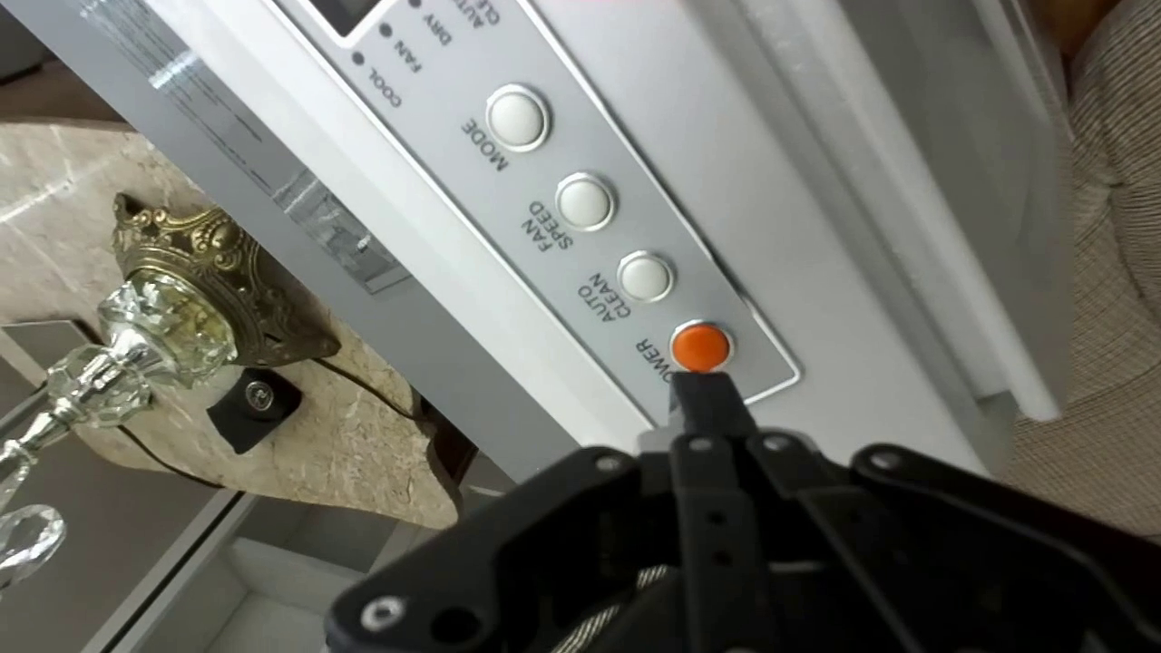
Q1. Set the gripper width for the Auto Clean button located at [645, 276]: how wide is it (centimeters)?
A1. 1.5 cm

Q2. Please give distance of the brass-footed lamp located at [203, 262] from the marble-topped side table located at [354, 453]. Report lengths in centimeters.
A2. 31.4 cm

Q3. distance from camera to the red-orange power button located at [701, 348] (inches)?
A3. 7.1 in

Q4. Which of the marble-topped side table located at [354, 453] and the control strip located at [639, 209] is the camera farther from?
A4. the marble-topped side table

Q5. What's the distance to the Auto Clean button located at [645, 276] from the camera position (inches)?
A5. 6.8 in

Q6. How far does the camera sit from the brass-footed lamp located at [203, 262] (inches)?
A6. 22.3 in

